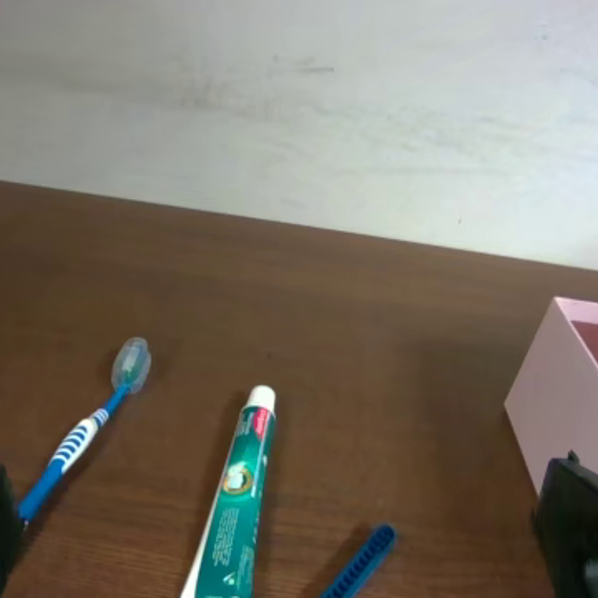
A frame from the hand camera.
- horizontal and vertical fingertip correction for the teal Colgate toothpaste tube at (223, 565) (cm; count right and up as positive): -2.6, -14.4
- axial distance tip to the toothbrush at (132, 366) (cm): 22.3
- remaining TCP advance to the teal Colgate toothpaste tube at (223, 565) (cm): 9.6
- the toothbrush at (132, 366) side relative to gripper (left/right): left
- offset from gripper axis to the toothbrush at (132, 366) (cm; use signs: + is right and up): -9.7, -11.9
